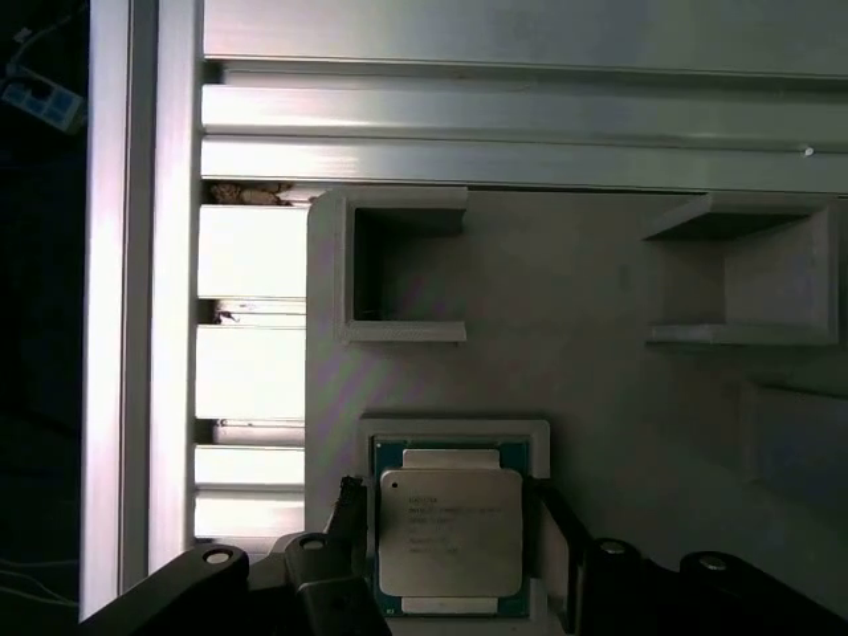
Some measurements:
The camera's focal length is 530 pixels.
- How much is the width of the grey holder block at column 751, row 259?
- 1.8 inches
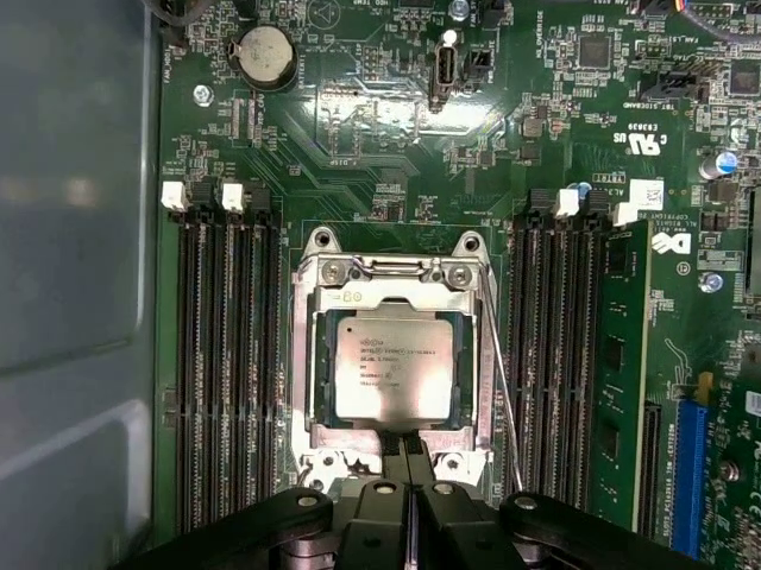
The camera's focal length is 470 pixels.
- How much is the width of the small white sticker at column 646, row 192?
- 0.5 inches
